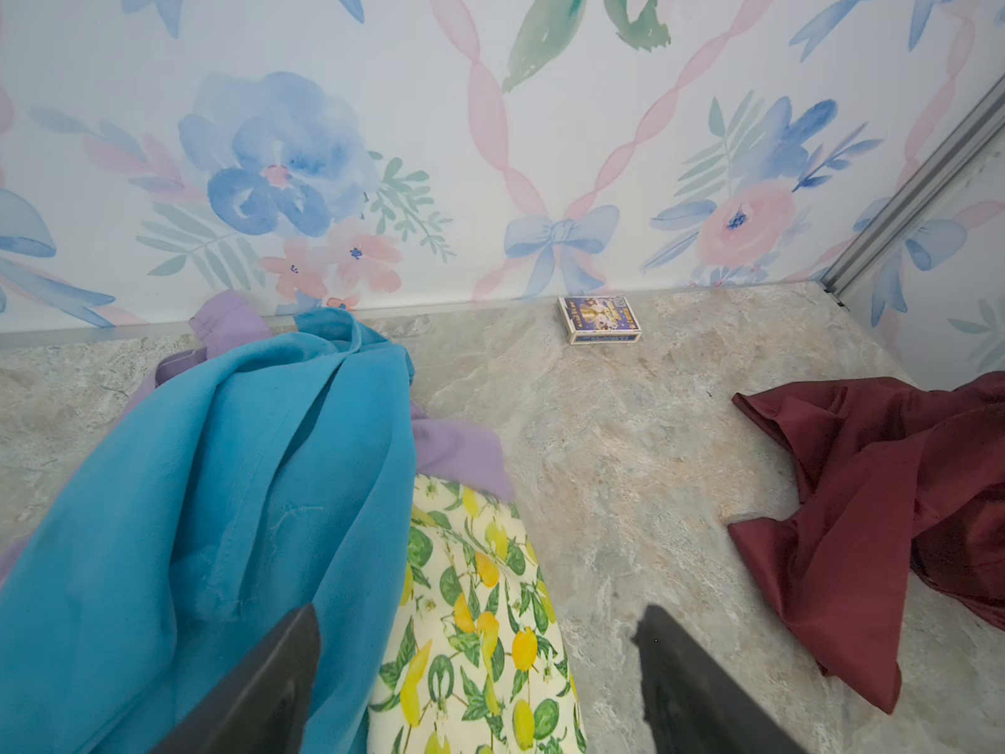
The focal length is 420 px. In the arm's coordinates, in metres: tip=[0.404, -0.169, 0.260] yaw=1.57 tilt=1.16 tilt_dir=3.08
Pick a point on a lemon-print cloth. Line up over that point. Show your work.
Lemon-print cloth: pixel (475, 689)
Spot straight below the gripper: (436, 701)
Gap right in the picture ≈ 0.022 m
Gap up in the picture ≈ 0.006 m
Picture right, in the arm's axes = (cos(yaw), sin(yaw)) = (cos(1.57), sin(1.57)) = (0.001, 1.000)
Picture up, in the arm's axes = (-sin(yaw), cos(yaw)) = (-1.000, 0.001)
Move = gap right × picture right + gap up × picture up = 0.022 × (0.001, 1.000) + 0.006 × (-1.000, 0.001) = (-0.006, 0.022) m
New position = tip + move = (0.404, -0.169) + (-0.006, 0.022) = (0.398, -0.147) m
Distance to move = √((-0.006)² + 0.022²) = 0.023 m
Already lined up (within 0.02 m)? 0.023 ≥ 0.02, so no
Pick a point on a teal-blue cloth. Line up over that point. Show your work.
Teal-blue cloth: pixel (232, 511)
Spot straight below the gripper: (436, 701)
Gap right in the picture ≈ -0.100 m
Gap up in the picture ≈ 0.064 m
Picture right, in the arm's axes = (cos(yaw), sin(yaw)) = (cos(1.57), sin(1.57)) = (0.001, 1.000)
Picture up, in the arm's axes = (-sin(yaw), cos(yaw)) = (-1.000, 0.001)
Move = gap right × picture right + gap up × picture up = -0.100 × (0.001, 1.000) + 0.064 × (-1.000, 0.001) = (-0.064, -0.100) m
New position = tip + move = (0.404, -0.169) + (-0.064, -0.100) = (0.340, -0.269) m
Distance to move = √((-0.064)² + (-0.100)²) = 0.119 m
Already lined up (within 0.02 m)? 0.119 ≥ 0.02, so no
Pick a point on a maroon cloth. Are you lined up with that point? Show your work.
Maroon cloth: pixel (940, 480)
Spot straight below the gripper: (436, 701)
Gap right in the picture ≈ 0.388 m
Gap up in the picture ≈ 0.132 m
Picture right, in the arm's axes = (cos(yaw), sin(yaw)) = (cos(1.57), sin(1.57)) = (0.001, 1.000)
Picture up, in the arm's axes = (-sin(yaw), cos(yaw)) = (-1.000, 0.001)
Move = gap right × picture right + gap up × picture up = 0.388 × (0.001, 1.000) + 0.132 × (-1.000, 0.001) = (-0.132, 0.388) m
New position = tip + move = (0.404, -0.169) + (-0.132, 0.388) = (0.272, 0.219) m
Distance to move = √((-0.132)² + 0.388²) = 0.410 m
Lined up (within 0.02 m)? 0.410 ≥ 0.02, so no
